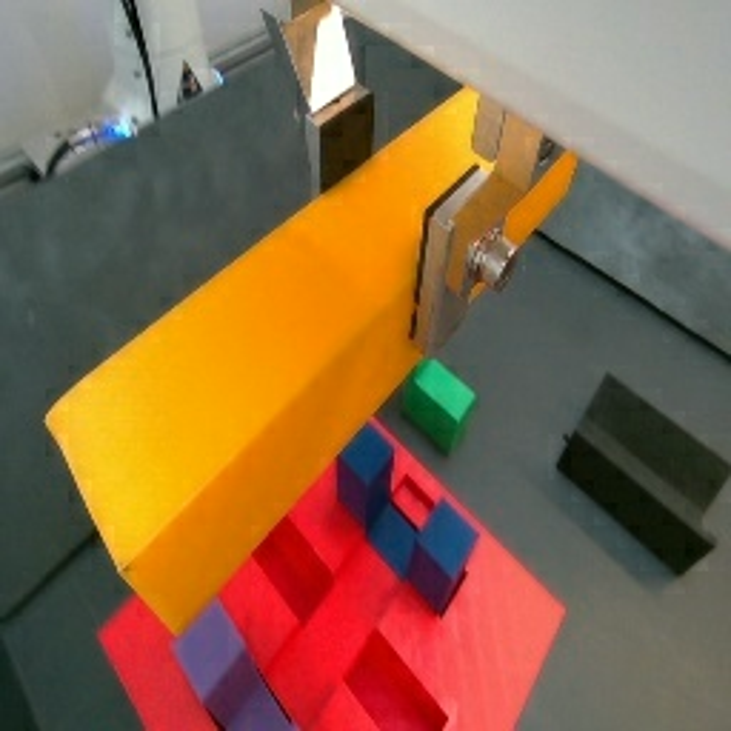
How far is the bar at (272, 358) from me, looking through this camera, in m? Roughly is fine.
about 0.12 m
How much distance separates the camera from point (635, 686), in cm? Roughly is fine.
about 34 cm
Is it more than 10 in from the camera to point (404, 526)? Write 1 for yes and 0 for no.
1
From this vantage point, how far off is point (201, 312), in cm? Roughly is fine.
about 13 cm
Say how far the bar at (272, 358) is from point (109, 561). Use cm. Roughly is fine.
about 34 cm
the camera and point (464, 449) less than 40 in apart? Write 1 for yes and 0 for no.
1
